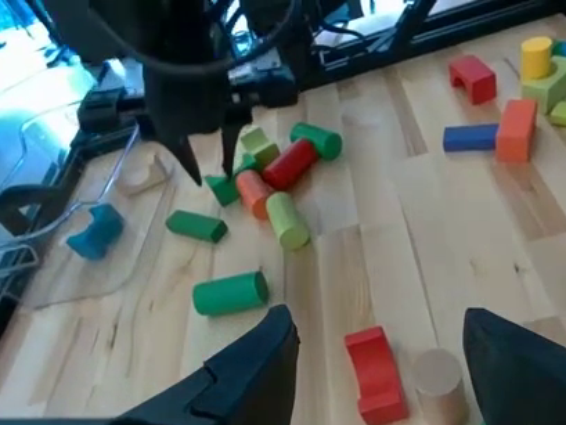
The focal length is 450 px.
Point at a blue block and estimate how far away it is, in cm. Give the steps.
Position in the image: (90, 242)
Opposite edges: (80, 255), (114, 210)
Size in pixels = sqrt((114 - 80)^2 + (255 - 210)^2) = 56 px
Physical size ≈ 6.4 cm
Depth = focal length * physical size / size in pixels = 450 * 6.4 / 56 = 51.4 cm
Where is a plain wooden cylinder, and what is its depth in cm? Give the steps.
Position in the image: (437, 381)
Opposite edges: (417, 394), (463, 386)
Size in pixels = sqrt((463 - 417)^2 + (394 - 386)^2) = 47 px
Physical size ≈ 2.7 cm
Depth = focal length * physical size / size in pixels = 450 * 2.7 / 47 = 25.9 cm
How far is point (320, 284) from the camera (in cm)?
40.5
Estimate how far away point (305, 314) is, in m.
0.388
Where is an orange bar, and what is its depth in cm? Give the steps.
Position in the image: (515, 136)
Opposite edges: (499, 129), (533, 132)
Size in pixels = sqrt((533 - 499)^2 + (132 - 129)^2) = 34 px
Physical size ≈ 3.1 cm
Depth = focal length * physical size / size in pixels = 450 * 3.1 / 34 = 41.0 cm
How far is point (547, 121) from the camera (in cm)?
46.2
